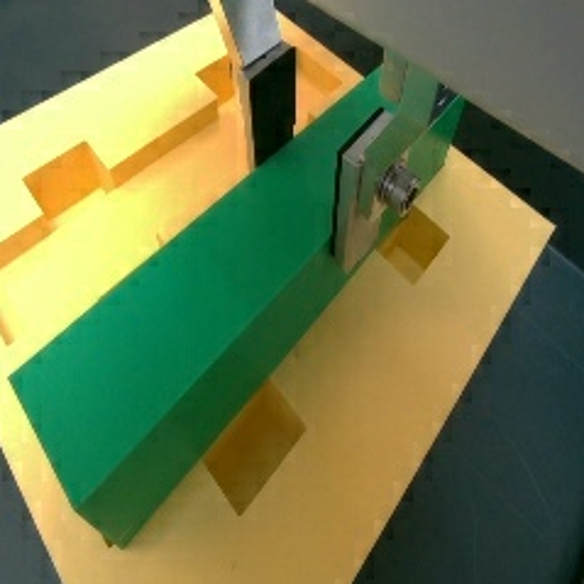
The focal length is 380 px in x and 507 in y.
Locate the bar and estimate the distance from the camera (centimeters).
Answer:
(204, 340), 10.8 centimeters

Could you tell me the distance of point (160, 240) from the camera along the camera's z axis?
0.173 m

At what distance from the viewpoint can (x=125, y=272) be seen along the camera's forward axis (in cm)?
17.2

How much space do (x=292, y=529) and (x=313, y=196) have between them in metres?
0.085

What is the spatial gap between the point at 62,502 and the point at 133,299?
57mm

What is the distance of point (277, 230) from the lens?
129mm

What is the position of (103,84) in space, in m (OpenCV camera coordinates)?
(-0.108, -0.089, 0.215)

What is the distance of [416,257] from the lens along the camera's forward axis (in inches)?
8.13

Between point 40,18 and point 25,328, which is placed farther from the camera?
point 40,18

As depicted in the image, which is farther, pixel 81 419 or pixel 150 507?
pixel 150 507

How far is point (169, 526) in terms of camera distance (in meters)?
0.121

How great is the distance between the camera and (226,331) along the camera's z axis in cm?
11.0

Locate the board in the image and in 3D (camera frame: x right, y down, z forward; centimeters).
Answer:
(460,292), at (7.5, 0.0, 17.1)

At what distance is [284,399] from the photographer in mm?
144

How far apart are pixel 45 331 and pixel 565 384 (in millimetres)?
263

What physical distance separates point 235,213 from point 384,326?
0.236 feet

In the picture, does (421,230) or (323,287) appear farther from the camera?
(421,230)

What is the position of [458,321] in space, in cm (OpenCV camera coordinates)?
(7.1, 0.9, 16.4)

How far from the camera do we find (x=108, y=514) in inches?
3.90
